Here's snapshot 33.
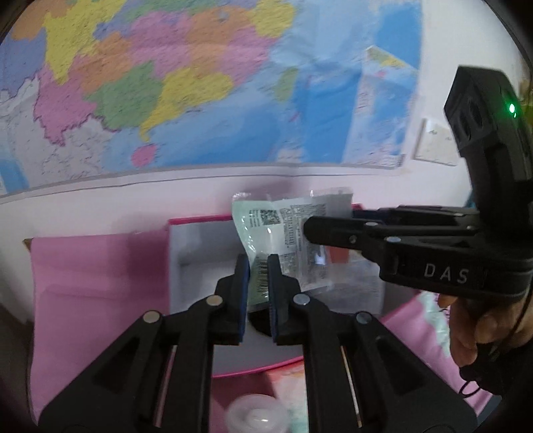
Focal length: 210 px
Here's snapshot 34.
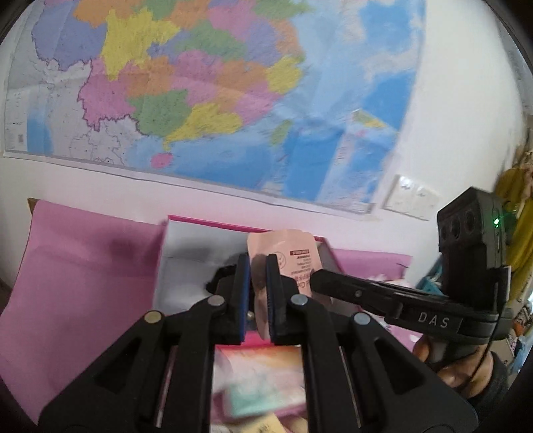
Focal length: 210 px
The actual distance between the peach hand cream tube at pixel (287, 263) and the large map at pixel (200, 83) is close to twenty-five centimetres.
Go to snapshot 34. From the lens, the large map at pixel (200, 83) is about twenty-four centimetres away.
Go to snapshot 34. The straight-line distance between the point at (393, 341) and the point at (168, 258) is thirty-four centimetres.
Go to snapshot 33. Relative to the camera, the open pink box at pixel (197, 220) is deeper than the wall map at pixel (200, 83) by five centimetres.
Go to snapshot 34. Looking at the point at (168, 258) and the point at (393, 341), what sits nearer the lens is the point at (393, 341).
